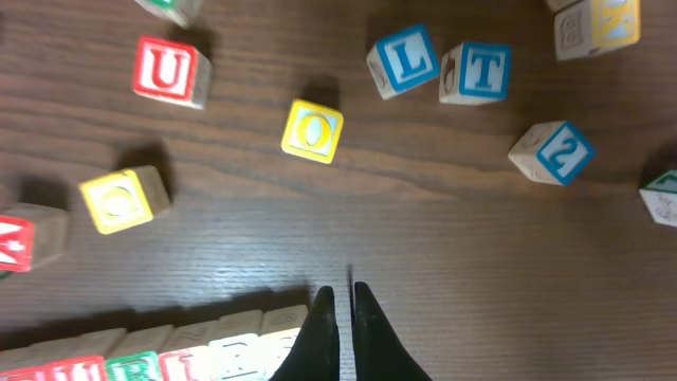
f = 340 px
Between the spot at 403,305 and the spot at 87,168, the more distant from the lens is the spot at 403,305.
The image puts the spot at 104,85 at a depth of 20.7 cm.
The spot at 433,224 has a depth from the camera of 23.9 cm.
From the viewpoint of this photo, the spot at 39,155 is 20.8 cm away.
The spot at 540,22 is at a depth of 22.9 cm.
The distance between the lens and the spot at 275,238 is 22.9 cm.
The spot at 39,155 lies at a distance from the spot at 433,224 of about 25.5 cm.
